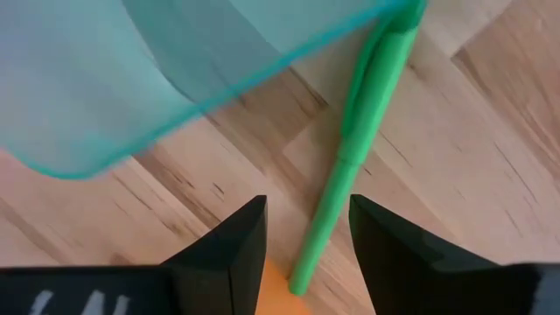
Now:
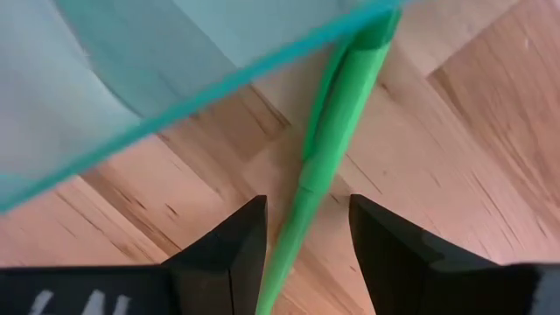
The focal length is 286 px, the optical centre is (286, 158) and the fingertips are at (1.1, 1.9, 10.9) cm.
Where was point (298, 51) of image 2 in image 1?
[330, 39]
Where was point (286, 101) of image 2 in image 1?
[325, 82]
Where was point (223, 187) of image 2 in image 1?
[266, 166]
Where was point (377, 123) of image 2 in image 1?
[407, 101]
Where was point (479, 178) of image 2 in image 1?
[501, 147]
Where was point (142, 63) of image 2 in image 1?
[195, 53]
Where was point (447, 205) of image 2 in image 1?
[472, 175]
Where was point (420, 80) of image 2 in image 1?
[445, 60]
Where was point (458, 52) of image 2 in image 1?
[478, 33]
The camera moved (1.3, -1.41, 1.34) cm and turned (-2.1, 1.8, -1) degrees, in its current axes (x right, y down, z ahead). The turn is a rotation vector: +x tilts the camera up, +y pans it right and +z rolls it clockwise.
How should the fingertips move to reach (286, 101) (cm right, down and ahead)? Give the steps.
Match in image 1: (325, 82)
Lens distortion: small
Corrected for the turn = (325, 82) rotated by (2.1, -1.8, 1) degrees = (318, 72)
Parallax in x = 318 - 286 = 32 px
Pixels from centre = 318 - 286 = 32 px
Depth = (focal length * move right - pixels from centre * move ahead) / parallax = (286 * 1.3 - 32 * 1.34) / 32 = (371.8 - 42.88) / 32 = 328.92 / 32 = 10.3 cm
Right of the camera = (x - centre x) * depth / focal length = (286 - 286) * 10.3 / 286 = 0.0 cm
Down from the camera = (y - centre y) * depth / focal length = (101 - 158) * 10.3 / 286 = -2.1 cm
Offset = (right, down, depth) - fingertips = (0.0, -2.1, 10.3) - (1.1, 1.9, 10.9) = (-1.1, -4.0, -0.6) cm
Would closing now pinch that exact spot? no
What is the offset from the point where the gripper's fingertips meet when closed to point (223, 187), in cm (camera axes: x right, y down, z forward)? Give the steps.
Match in image 1: (266, 166)
Lens distortion: small
Corrected for the turn = (266, 166) rotated by (2.1, -1.8, 1) degrees = (257, 155)
Parallax in x = 257 - 223 = 34 px
Pixels from centre = 257 - 286 = -29 px
Depth = (focal length * move right - pixels from centre * move ahead) / parallax = (286 * 1.3 - (-29) * 1.34) / 34 = (371.8 - (-38.86)) / 34 = 410.66 / 34 = 12.1 cm
Right of the camera = (x - centre x) * depth / focal length = (223 - 286) * 12.1 / 286 = -2.7 cm
Down from the camera = (y - centre y) * depth / focal length = (187 - 158) * 12.1 / 286 = 1.2 cm
Offset = (right, down, depth) - fingertips = (-2.7, 1.2, 12.1) - (1.1, 1.9, 10.9) = (-3.8, -0.7, 1.2) cm
Would closing now pinch that exact spot? maybe
